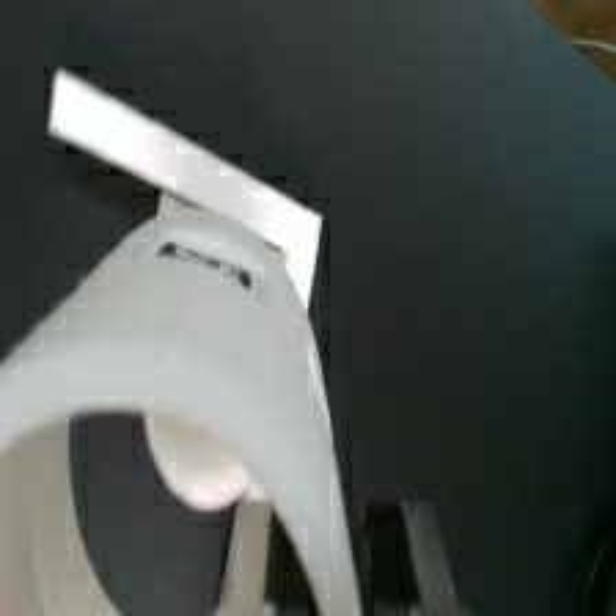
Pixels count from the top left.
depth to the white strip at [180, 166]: 277 mm
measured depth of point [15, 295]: 286 mm
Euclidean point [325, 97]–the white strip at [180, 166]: 114 mm
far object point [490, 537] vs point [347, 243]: point [490, 537]
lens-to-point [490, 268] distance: 375 mm
